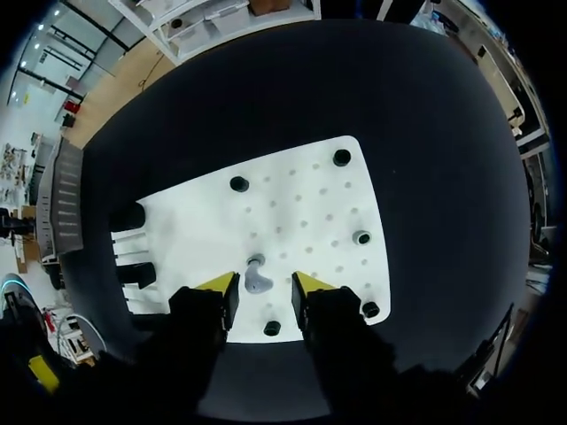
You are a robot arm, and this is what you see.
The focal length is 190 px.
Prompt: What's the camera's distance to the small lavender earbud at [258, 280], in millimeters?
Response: 109

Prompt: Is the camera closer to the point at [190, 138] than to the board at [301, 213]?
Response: No

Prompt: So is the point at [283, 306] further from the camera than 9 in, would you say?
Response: No

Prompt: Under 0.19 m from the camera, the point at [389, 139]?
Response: Yes

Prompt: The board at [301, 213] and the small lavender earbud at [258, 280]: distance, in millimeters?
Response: 58

